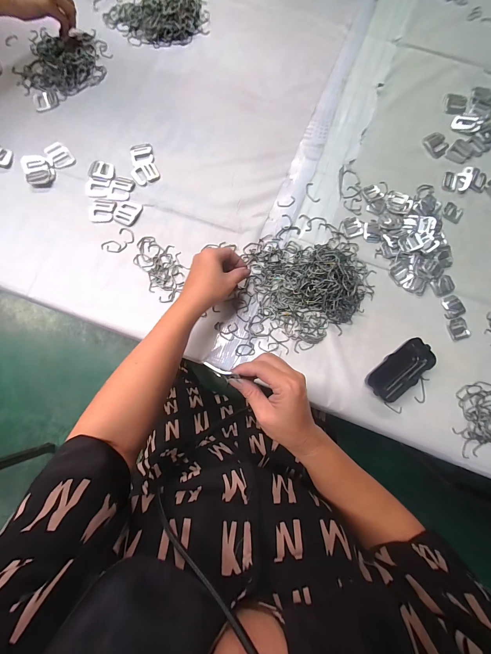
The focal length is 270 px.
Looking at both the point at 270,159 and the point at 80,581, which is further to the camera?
the point at 270,159

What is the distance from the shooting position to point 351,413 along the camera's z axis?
42.8cm

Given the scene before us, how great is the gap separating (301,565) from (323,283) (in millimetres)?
351

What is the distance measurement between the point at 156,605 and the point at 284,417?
169 mm

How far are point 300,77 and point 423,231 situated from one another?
41.2 cm

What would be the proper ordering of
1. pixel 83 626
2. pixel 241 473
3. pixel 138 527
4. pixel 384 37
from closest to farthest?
pixel 83 626 → pixel 138 527 → pixel 241 473 → pixel 384 37

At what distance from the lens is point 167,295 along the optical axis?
0.466 meters

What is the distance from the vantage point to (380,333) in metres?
0.449

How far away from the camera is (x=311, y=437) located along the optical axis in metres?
0.301

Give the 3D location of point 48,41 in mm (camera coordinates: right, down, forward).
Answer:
(-428, -623, 598)

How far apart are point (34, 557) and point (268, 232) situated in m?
0.478

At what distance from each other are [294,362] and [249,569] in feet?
0.903

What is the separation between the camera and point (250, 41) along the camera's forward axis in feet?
1.959

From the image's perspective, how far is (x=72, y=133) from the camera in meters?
0.537

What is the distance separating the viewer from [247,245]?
18.96 inches

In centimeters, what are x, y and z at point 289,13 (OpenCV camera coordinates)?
(9.6, -69.1, 60.5)

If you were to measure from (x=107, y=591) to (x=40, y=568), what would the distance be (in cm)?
4.8

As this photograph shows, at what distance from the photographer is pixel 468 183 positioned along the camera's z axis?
50.7cm

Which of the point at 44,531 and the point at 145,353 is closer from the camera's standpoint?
the point at 44,531

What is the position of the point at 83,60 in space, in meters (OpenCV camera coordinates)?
(-0.337, -0.554, 0.571)

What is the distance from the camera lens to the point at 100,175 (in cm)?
51.1

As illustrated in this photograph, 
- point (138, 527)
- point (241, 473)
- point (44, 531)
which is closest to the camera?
point (44, 531)
